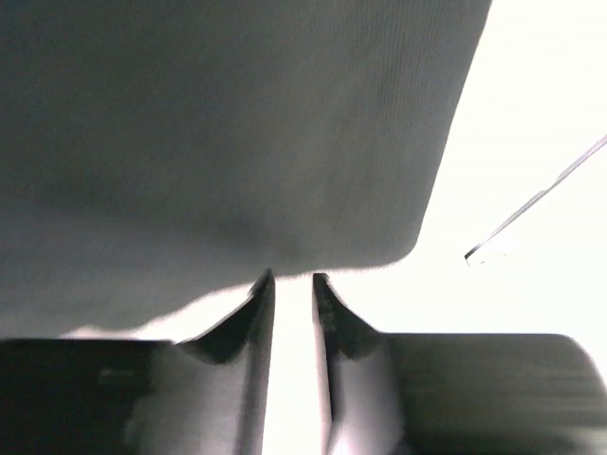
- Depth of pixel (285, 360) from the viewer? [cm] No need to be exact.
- 40 cm
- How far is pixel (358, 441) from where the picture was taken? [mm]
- 66 mm
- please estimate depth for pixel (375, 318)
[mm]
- 409 mm
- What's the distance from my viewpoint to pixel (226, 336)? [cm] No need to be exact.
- 8 cm
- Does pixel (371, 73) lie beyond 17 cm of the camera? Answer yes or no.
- no
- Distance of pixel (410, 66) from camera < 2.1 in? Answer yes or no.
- no
